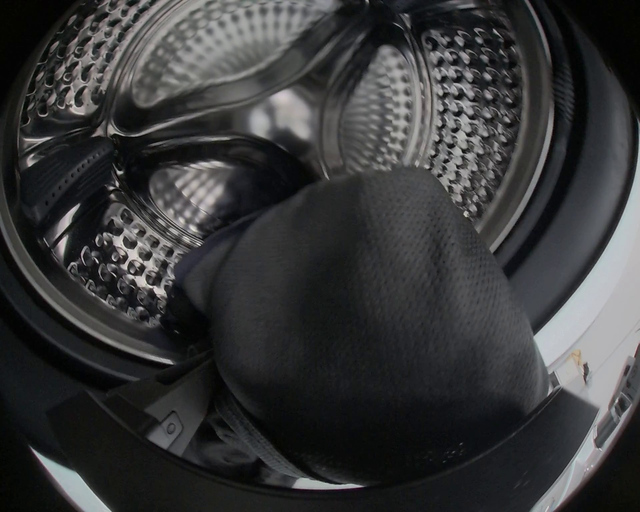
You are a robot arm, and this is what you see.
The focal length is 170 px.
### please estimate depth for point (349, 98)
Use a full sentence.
The range from the camera to point (349, 98) is 17.3 centimetres.

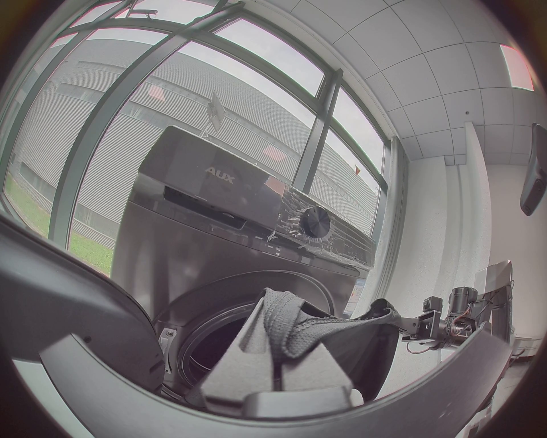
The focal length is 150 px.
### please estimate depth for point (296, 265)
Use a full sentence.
The range from the camera to point (296, 265) is 26.1 centimetres.

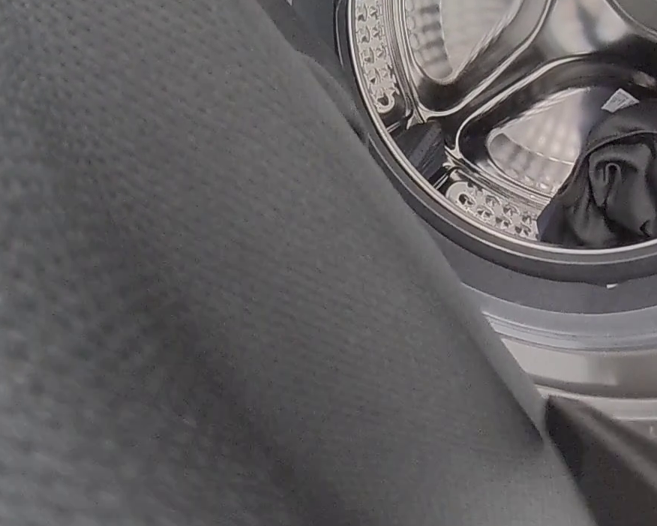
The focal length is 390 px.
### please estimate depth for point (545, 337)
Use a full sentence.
The range from the camera to point (545, 337) is 22.7 centimetres.

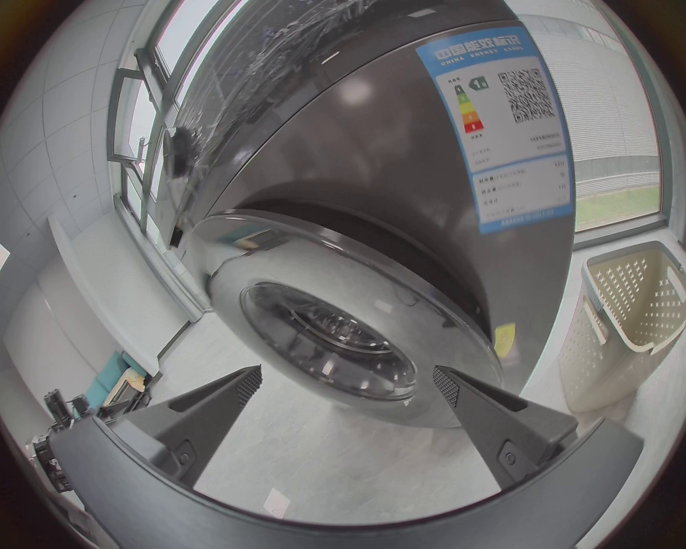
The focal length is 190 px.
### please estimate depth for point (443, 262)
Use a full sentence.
The range from the camera to point (443, 262) is 11.9 centimetres.

